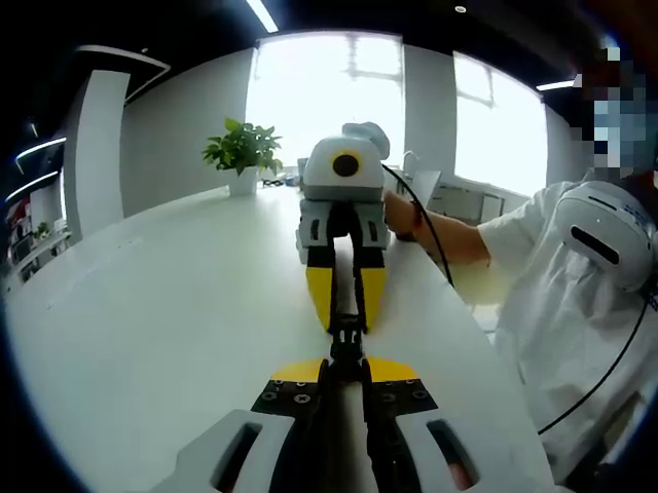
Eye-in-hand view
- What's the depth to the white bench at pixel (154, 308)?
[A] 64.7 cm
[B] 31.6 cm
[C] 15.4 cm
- C
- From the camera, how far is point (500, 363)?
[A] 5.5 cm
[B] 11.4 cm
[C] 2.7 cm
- B
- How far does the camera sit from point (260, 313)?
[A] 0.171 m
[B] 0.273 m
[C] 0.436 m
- A
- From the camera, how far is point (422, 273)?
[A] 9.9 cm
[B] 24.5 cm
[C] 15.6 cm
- B
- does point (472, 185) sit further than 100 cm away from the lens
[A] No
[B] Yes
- B
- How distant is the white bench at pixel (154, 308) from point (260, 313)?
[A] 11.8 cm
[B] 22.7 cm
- A
